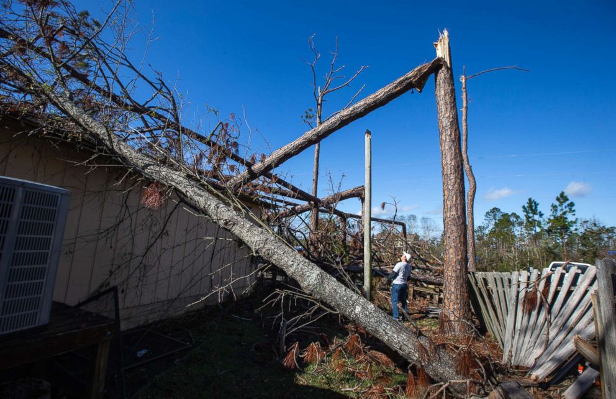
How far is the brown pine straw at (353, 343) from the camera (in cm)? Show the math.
Opposite edges: (354, 333), (354, 357)
Actual size ≈ 28.1 cm
Size in the image = 357 - 333 = 24 px
Focal length ≈ 300 px
Distance = focal length * actual size / size in the image = 300 * 28.1 / 24 = 351.2 cm
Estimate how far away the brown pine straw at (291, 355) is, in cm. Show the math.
Opposite edges: (294, 343), (293, 369)
Actual size ≈ 30.0 cm
Size in the image = sqrt((294 - 293)^2 + (369 - 343)^2) = 26 px
Distance = focal length * actual size / size in the image = 300 * 30.0 / 26 = 346.2 cm
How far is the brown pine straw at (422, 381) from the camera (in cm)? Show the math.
Opposite edges: (421, 367), (422, 398)
Actual size ≈ 30.4 cm
Size in the image = sqrt((422 - 421)^2 + (398 - 367)^2) = 31 px
Distance = focal length * actual size / size in the image = 300 * 30.4 / 31 = 294.2 cm
